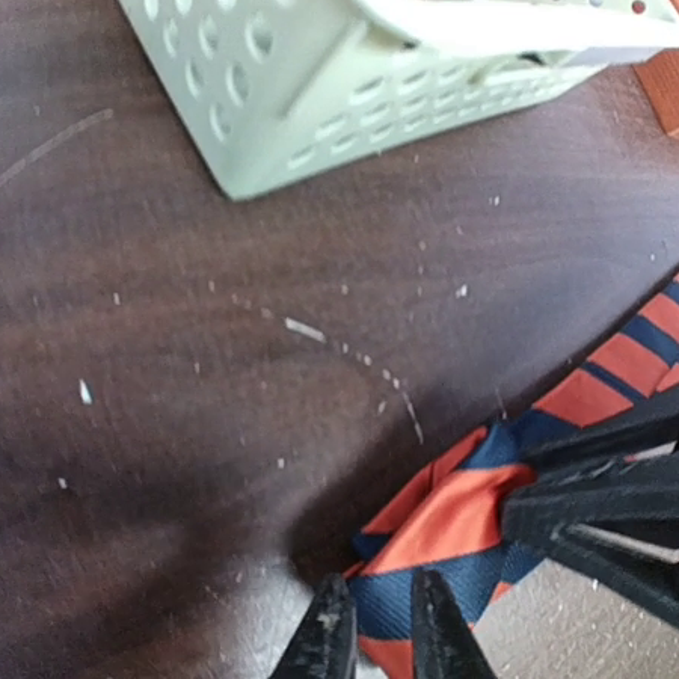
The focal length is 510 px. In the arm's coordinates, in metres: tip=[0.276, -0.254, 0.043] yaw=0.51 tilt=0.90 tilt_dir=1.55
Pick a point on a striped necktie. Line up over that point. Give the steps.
Striped necktie: at (441, 524)
Spot straight below the gripper: (384, 590)
Gap right in the picture ≈ 0.025 m
Gap up in the picture ≈ 0.012 m
Picture right, in the arm's axes = (cos(yaw), sin(yaw)) = (cos(0.51), sin(0.51)) = (0.873, 0.488)
Picture up, in the arm's axes = (-sin(yaw), cos(yaw)) = (-0.488, 0.873)
Move = gap right × picture right + gap up × picture up = 0.025 × (0.873, 0.488) + 0.012 × (-0.488, 0.873) = (0.016, 0.023) m
New position = tip + move = (0.276, -0.254) + (0.016, 0.023) = (0.292, -0.231) m
Length of the move = √(0.016² + 0.023²) = 0.028 m
Lined up to begin with (within 0.02 m)? 0.028 ≥ 0.02, so no
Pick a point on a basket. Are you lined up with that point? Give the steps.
Basket: at (299, 64)
Spot straight below the gripper: (384, 590)
Gap right in the picture ≈ -0.034 m
Gap up in the picture ≈ 0.090 m
Picture right, in the arm's axes = (cos(yaw), sin(yaw)) = (cos(0.51), sin(0.51)) = (0.873, 0.488)
Picture up, in the arm's axes = (-sin(yaw), cos(yaw)) = (-0.488, 0.873)
Move = gap right × picture right + gap up × picture up = -0.034 × (0.873, 0.488) + 0.090 × (-0.488, 0.873) = (-0.074, 0.062) m
New position = tip + move = (0.276, -0.254) + (-0.074, 0.062) = (0.202, -0.192) m
Length of the move = √((-0.074)² + 0.062²) = 0.097 m
Lined up (within 0.02 m)? 0.097 ≥ 0.02, so no
